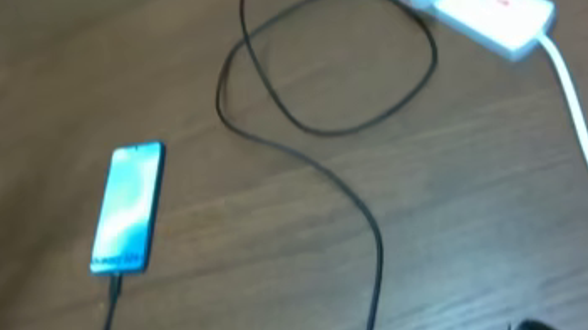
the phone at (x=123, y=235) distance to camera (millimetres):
612
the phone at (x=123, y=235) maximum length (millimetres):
158
